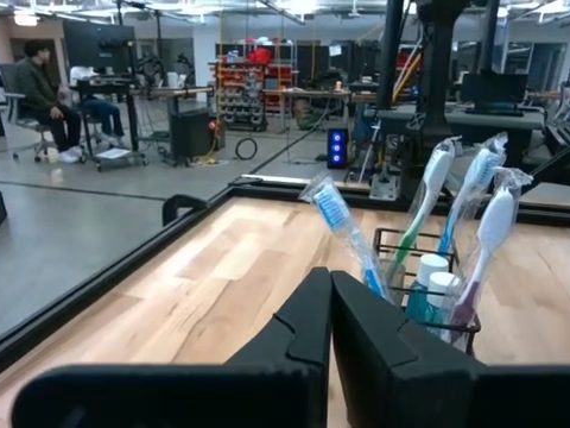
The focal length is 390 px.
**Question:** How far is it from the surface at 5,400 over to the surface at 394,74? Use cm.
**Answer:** 110.3 centimetres.

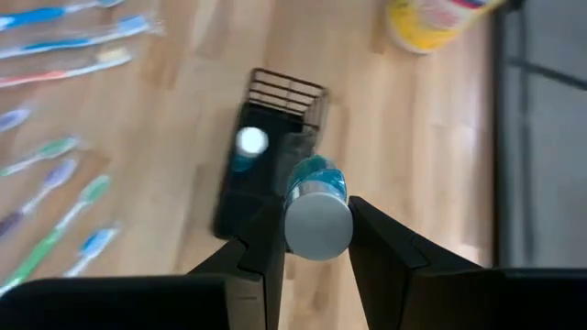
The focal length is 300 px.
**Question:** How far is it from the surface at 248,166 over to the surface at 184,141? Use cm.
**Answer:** 7.9 centimetres.

